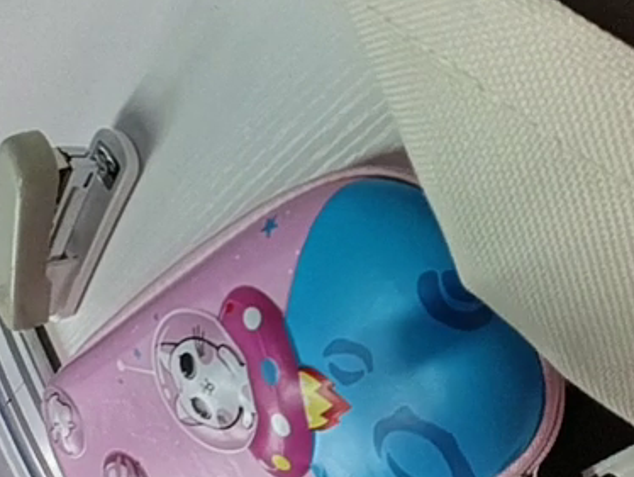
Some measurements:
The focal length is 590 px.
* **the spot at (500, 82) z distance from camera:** 73 mm
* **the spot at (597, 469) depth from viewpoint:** 148 mm
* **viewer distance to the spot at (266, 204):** 204 mm
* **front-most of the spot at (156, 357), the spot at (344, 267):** the spot at (344, 267)
